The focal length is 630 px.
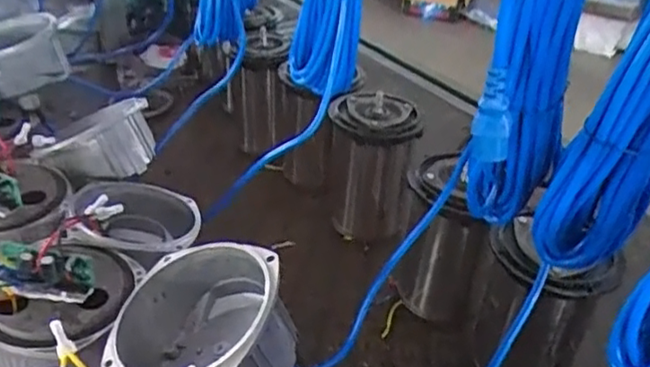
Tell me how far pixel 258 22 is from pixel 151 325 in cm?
83.6

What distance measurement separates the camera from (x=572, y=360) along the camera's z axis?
77.4cm

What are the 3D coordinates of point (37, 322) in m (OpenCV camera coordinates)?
(-0.239, 0.115, 0.524)

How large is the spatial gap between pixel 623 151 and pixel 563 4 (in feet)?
0.36

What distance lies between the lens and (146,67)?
4.841ft

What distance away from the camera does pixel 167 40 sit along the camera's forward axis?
140.1cm

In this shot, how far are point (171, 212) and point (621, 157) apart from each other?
19.10 inches

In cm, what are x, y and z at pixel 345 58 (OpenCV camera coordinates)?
(2.2, -13.8, 69.9)

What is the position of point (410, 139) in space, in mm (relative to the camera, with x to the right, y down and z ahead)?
(126, -64, 931)

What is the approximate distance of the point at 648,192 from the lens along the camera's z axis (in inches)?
18.58

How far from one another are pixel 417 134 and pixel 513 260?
26.0cm

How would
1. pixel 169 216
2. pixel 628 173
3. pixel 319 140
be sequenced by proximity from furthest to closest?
pixel 319 140 > pixel 169 216 > pixel 628 173

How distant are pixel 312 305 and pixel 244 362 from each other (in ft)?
1.72

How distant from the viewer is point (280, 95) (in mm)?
1193

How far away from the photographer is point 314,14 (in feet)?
2.20

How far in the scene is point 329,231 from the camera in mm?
1078

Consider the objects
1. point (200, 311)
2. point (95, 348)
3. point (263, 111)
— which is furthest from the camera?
point (263, 111)

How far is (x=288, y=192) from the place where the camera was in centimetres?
120.8

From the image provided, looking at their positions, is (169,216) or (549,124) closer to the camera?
(549,124)

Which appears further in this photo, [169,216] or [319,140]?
[319,140]

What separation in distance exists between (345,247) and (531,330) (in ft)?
1.12

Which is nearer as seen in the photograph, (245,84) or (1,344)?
(1,344)

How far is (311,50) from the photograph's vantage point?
27.09 inches
